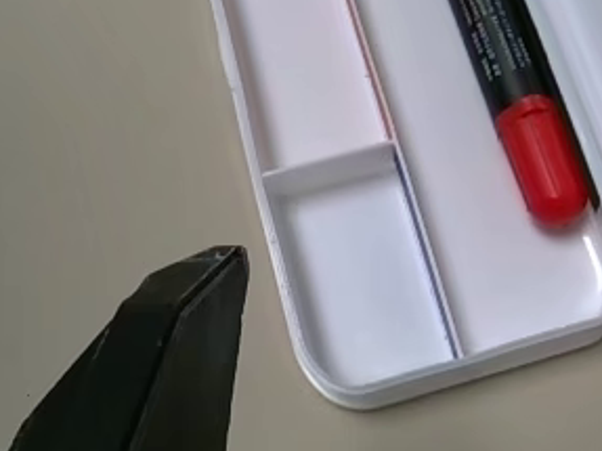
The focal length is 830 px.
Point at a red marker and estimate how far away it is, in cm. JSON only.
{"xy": [489, 19], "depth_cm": 22.9}
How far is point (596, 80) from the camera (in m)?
0.22
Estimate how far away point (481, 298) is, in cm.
21.4
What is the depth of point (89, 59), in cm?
24.1
